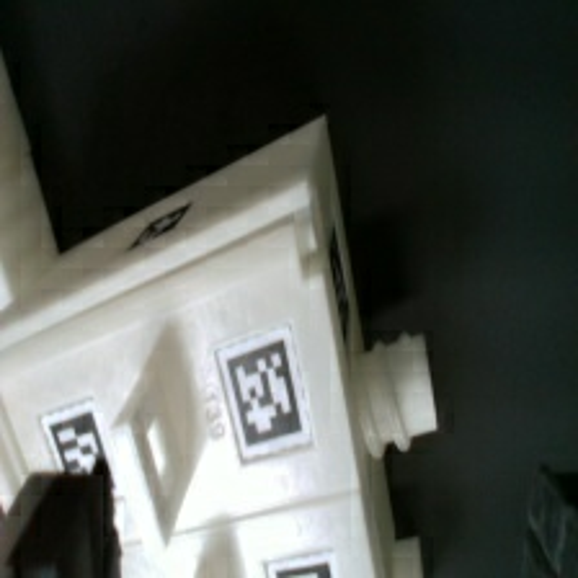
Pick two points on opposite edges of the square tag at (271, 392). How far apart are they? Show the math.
Physical size ≈ 2.6 cm
Opposite edges: (228, 403), (303, 384)
Size in pixels = √((303 - 228)² + (403 - 384)²) = 77 px
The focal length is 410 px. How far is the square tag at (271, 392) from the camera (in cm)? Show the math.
Depth = focal length × physical size / size in pixels = 410 × 2.6 / 77 = 13.8 cm
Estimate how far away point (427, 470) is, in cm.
19.5
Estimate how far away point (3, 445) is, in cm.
15.2
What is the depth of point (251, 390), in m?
0.133
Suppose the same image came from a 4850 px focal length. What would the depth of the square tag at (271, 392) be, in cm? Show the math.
Depth = focal length × physical size / size in pixels = 4850 × 2.6 / 77 = 163.8 cm
